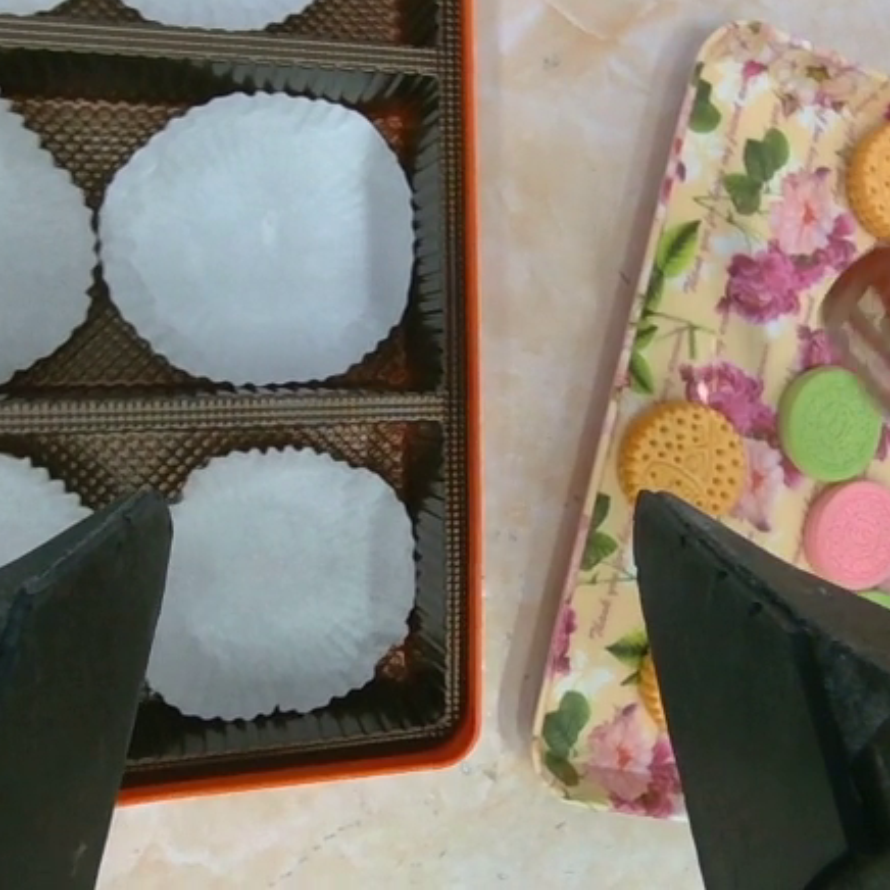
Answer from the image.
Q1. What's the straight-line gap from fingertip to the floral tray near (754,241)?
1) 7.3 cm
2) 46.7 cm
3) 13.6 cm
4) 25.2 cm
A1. 4) 25.2 cm

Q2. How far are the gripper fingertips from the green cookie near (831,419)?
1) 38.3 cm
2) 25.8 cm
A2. 2) 25.8 cm

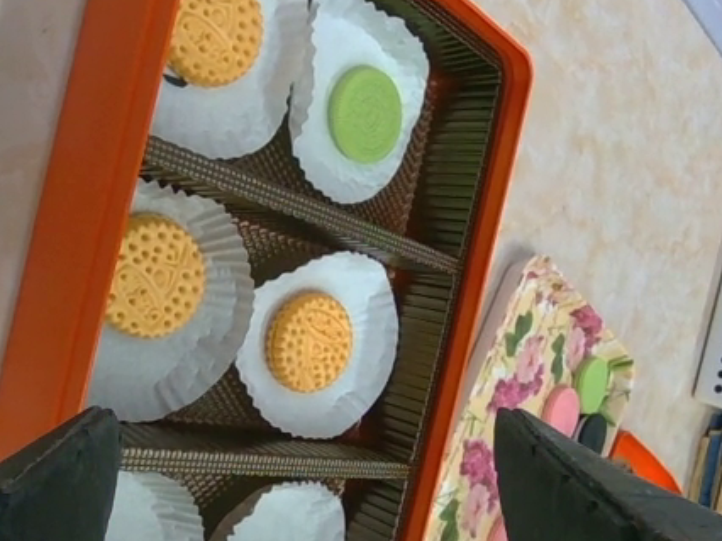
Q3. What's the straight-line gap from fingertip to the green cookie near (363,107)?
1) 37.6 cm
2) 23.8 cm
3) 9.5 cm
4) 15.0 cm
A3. 2) 23.8 cm

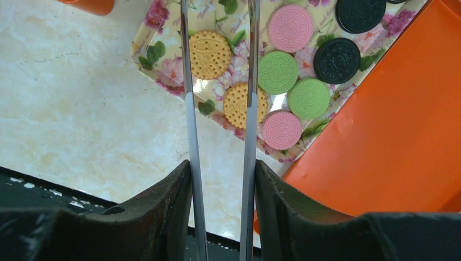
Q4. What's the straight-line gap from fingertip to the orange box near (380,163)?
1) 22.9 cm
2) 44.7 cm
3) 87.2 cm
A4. 1) 22.9 cm

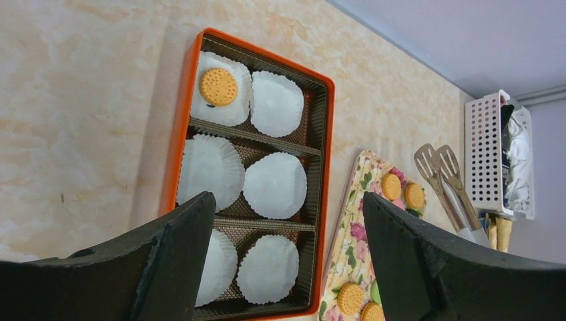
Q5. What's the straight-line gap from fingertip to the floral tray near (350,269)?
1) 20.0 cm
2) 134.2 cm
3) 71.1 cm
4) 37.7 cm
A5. 4) 37.7 cm

